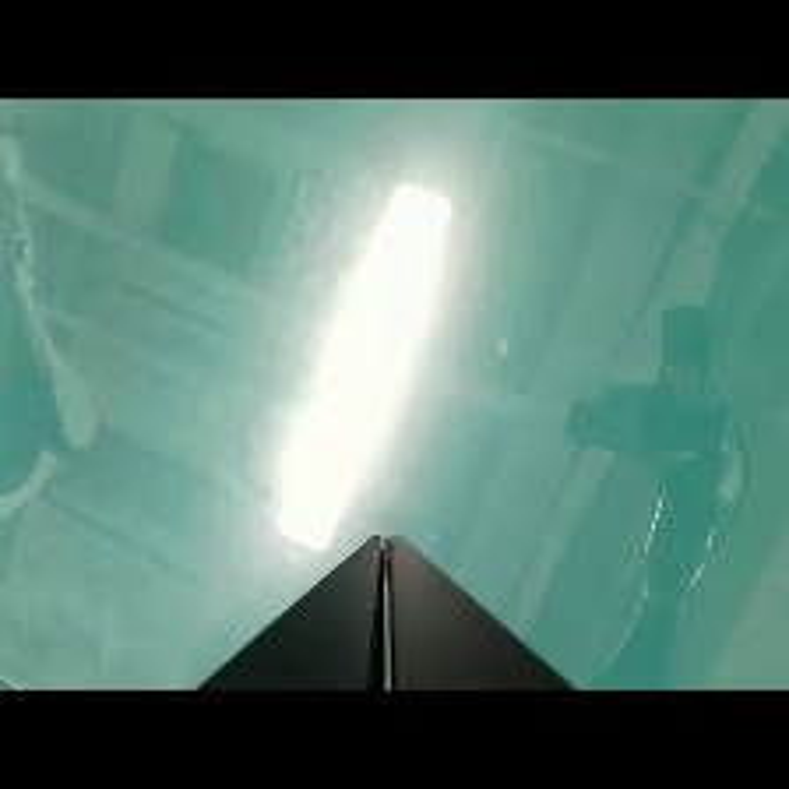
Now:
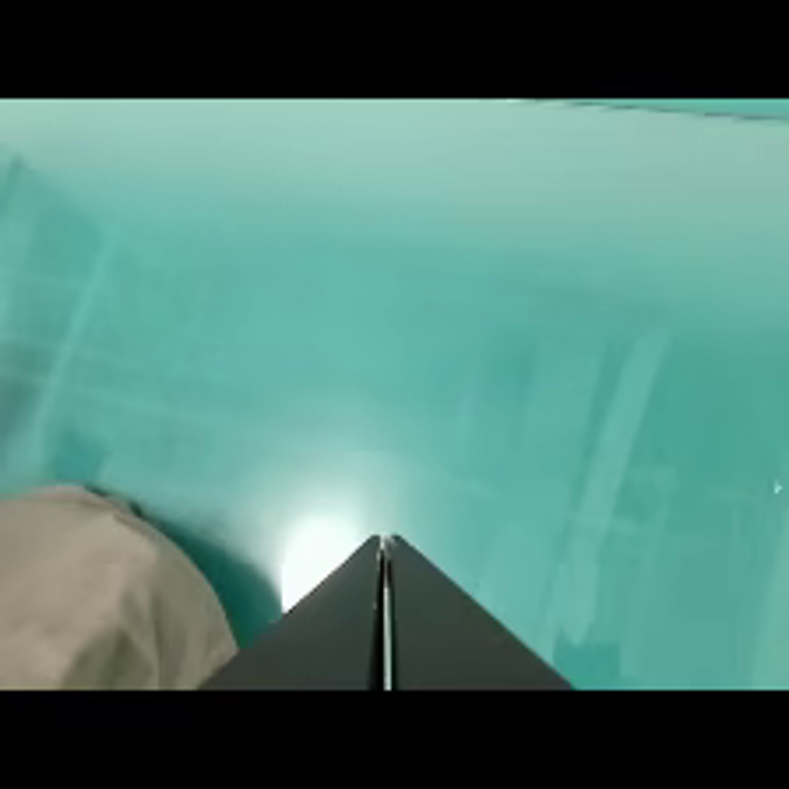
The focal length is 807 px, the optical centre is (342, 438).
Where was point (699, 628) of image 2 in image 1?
out of view
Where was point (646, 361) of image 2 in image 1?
out of view
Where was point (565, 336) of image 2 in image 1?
out of view
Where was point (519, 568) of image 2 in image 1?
[681, 352]
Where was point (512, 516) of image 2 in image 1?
[686, 278]
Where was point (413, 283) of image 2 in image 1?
out of view
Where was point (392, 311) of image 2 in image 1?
out of view
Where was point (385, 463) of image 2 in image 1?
[510, 186]
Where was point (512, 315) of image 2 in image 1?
out of view
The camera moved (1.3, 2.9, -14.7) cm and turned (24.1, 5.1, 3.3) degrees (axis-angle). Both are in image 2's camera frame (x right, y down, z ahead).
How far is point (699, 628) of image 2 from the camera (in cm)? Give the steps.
Match in image 1: out of view, so can't triangulate
Estimated depth ≈ 49.6 cm
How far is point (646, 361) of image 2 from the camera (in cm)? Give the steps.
Match in image 1: out of view, so can't triangulate
Estimated depth ≈ 54.6 cm
